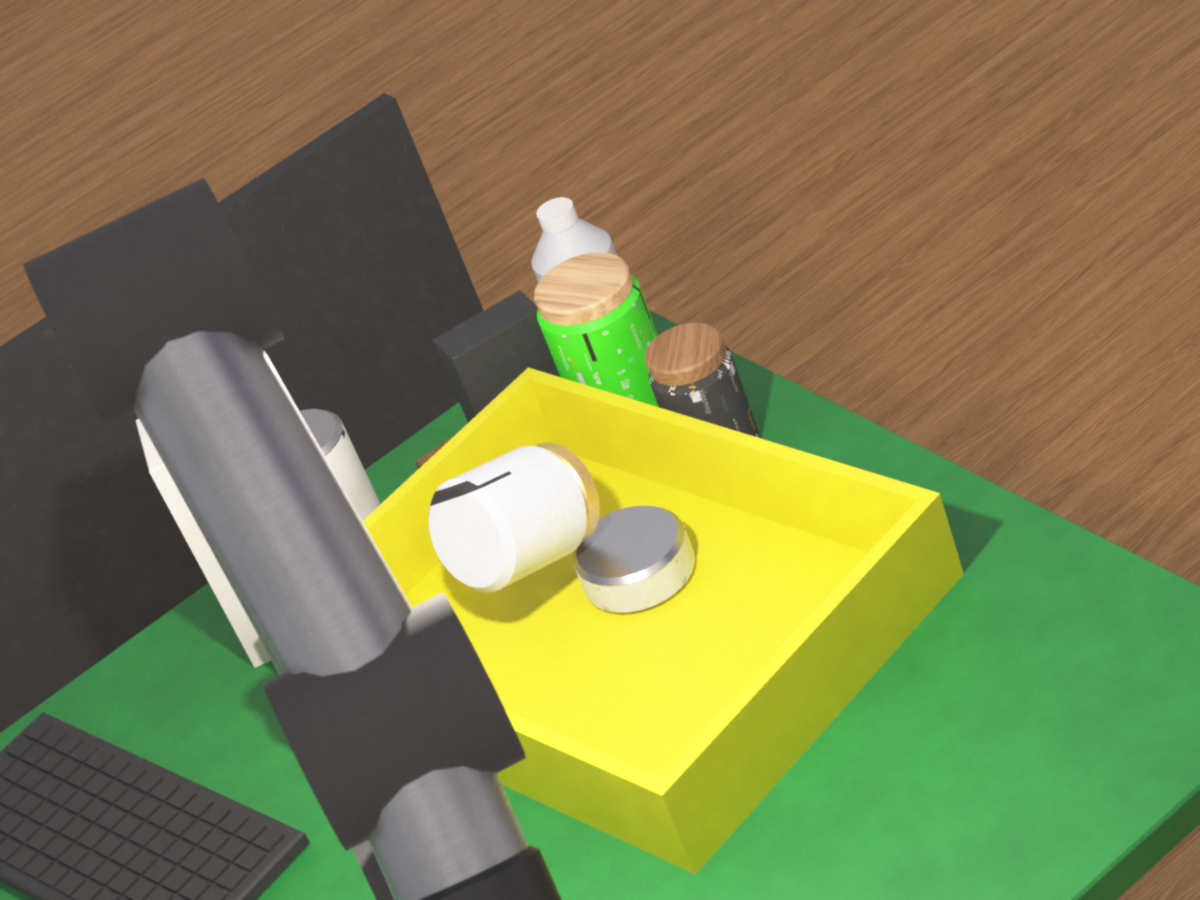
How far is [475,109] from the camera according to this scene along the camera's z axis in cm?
419.1

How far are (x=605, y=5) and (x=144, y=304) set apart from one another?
132.12 inches

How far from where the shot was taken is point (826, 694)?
1.70m

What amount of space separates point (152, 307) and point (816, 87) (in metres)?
2.95

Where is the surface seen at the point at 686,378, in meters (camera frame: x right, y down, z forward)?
(0.064, -0.053, 1.891)

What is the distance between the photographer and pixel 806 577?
1.82m

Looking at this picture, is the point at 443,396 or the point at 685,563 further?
the point at 443,396

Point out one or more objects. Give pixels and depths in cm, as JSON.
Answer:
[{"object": "jar", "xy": [597, 324], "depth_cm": 195.1}]

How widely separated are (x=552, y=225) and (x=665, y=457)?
23.0cm

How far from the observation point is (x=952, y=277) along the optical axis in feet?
11.26

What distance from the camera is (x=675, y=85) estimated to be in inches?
159.52

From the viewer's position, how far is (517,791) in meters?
1.75

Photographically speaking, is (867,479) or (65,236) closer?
(867,479)

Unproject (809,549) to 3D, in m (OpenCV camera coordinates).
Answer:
(0.150, 0.071, 1.844)

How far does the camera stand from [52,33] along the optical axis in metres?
4.94

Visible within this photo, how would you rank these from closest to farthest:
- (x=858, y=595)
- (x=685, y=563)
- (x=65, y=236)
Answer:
1. (x=858, y=595)
2. (x=685, y=563)
3. (x=65, y=236)

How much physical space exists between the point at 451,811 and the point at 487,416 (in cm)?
94.2

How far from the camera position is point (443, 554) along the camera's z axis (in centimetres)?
182.6
